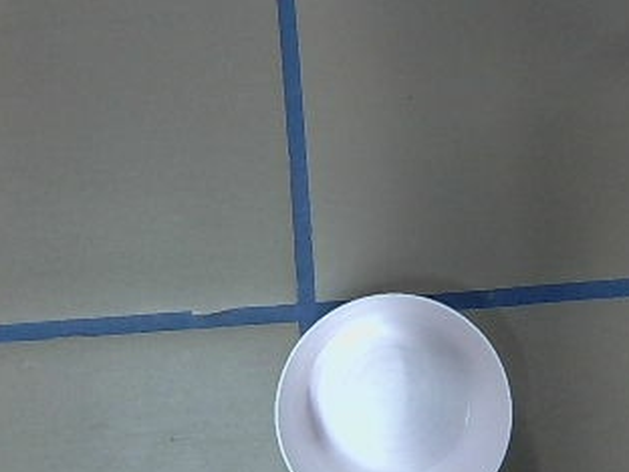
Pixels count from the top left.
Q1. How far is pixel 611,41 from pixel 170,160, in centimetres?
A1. It's about 25.3 centimetres.

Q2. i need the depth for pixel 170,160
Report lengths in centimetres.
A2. Roughly 52.4 centimetres.

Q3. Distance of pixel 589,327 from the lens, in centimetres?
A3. It's about 50.5 centimetres away.

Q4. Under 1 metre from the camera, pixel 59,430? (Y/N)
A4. Y.

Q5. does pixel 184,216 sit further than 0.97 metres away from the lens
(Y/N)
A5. N.

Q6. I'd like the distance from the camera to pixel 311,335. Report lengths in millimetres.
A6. Its depth is about 477 millimetres.

